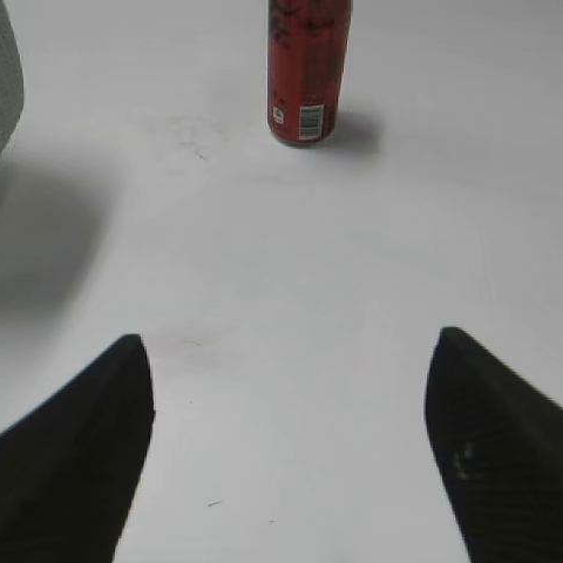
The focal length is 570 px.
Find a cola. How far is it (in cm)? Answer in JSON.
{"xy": [309, 69], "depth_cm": 39.0}
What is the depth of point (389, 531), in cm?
29.5
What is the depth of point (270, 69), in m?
0.41
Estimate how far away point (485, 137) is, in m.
0.47
